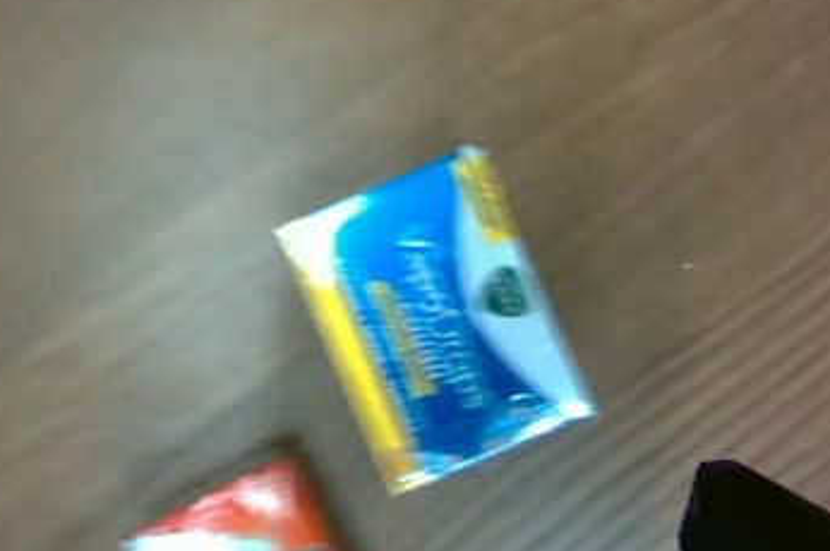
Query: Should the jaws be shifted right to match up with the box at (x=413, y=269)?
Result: yes
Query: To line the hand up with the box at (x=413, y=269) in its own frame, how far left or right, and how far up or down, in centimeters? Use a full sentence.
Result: In gripper coordinates, pointing the fingers straight at the box at (x=413, y=269) calls for a shift of 4 cm right and 7 cm down.
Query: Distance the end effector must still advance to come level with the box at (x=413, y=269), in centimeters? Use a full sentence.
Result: Projected onto the approach axis, the distance from the fingertips to the box at (x=413, y=269) comes to 19 cm.
